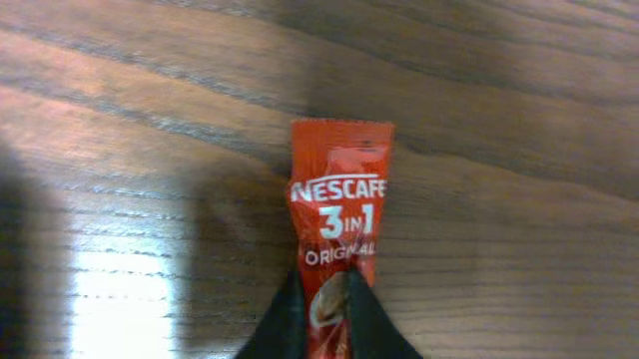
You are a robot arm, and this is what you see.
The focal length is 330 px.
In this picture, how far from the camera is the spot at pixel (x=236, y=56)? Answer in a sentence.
The distance from the camera to the spot at pixel (x=236, y=56) is 9.6 centimeters.

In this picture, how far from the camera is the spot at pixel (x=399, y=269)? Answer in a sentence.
The distance from the camera to the spot at pixel (x=399, y=269) is 10.9 centimeters.

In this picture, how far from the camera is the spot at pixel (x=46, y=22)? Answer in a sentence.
The distance from the camera to the spot at pixel (x=46, y=22) is 8.6 centimeters.

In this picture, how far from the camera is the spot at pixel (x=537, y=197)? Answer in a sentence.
The distance from the camera to the spot at pixel (x=537, y=197) is 12.0 centimeters.

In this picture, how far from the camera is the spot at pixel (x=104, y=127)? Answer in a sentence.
The distance from the camera to the spot at pixel (x=104, y=127) is 8.9 centimeters.

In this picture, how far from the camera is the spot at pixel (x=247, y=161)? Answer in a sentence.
The distance from the camera to the spot at pixel (x=247, y=161) is 9.8 centimeters.

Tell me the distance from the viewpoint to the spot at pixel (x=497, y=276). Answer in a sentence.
From the viewpoint of this photo, the spot at pixel (x=497, y=276) is 11.7 centimeters away.

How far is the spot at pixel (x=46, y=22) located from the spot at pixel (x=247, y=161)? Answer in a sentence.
The actual distance between the spot at pixel (x=46, y=22) and the spot at pixel (x=247, y=161) is close to 6.4 centimeters.

